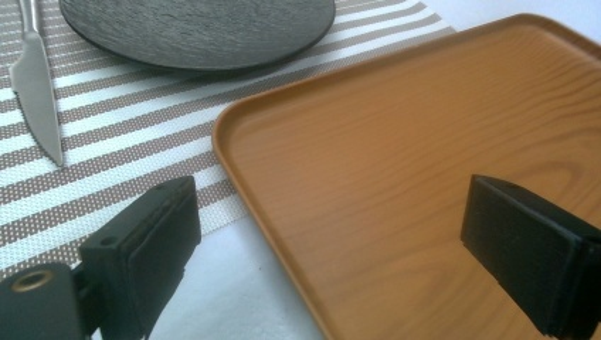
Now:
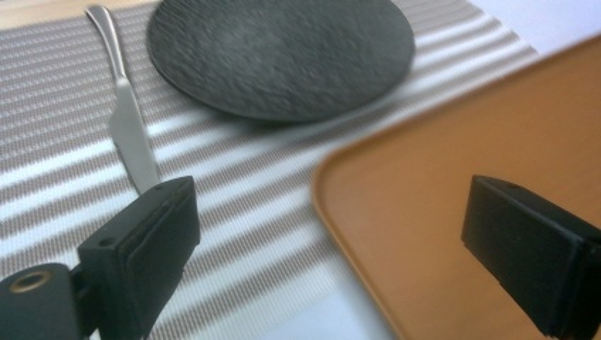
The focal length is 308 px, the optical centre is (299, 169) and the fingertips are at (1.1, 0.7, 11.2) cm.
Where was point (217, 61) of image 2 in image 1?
[136, 21]
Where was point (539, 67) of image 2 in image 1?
[453, 41]
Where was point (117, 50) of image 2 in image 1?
[32, 6]
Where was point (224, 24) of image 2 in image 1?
out of view
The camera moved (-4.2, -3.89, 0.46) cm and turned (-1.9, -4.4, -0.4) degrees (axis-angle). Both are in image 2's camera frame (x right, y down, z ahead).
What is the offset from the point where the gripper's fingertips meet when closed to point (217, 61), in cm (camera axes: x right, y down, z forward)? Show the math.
In image 1: (136, 21)
Lens distortion: small
With the camera's turn undone = (136, 21) rotated by (1.9, 4.4, 0.4) degrees = (164, 13)
Parallax in x = 164 - 217 = -53 px
Pixels from centre = 164 - 299 = -135 px
Depth = (focal length × move right - pixels from centre × move ahead) / parallax = (308 × (-4.2) - (-135) × 0.46) / (-53) = (-1293.6 - (-62.1)) / (-53) = -1231.5 / (-53) = 23.2 cm
Right of the camera = (x - centre x) × depth / focal length = (217 - 299) × 23.2 / 308 = -6.2 cm
Down from the camera = (y - centre y) × depth / focal length = (61 - 169) × 23.2 / 308 = -8.1 cm
From the fingertips = (right, down, depth) - fingertips = (-6.2, -8.1, 23.2) - (1.1, 0.7, 11.2) = (-7.3, -8.8, 12.0) cm
Between the fingers? no
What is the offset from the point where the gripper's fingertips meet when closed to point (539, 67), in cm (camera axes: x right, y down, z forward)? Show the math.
In image 1: (453, 41)
Lens distortion: small
With the camera's turn undone = (453, 41) rotated by (1.9, 4.4, 0.4) degrees = (487, 24)
Parallax in x = 487 - 539 = -52 px
Pixels from centre = 487 - 299 = 188 px
Depth = (focal length × move right - pixels from centre × move ahead) / parallax = (308 × (-4.2) - 188 × 0.46) / (-52) = (-1293.6 - 86.48) / (-52) = -1380.08 / (-52) = 26.5 cm
Right of the camera ≈ 20.9 cm
Down from the camera ≈ -8.9 cm
From the fingertips = (right, down, depth) - fingertips = (20.9, -8.9, 26.5) - (1.1, 0.7, 11.2) = (19.8, -9.6, 15.3) cm
Between the fingers? no
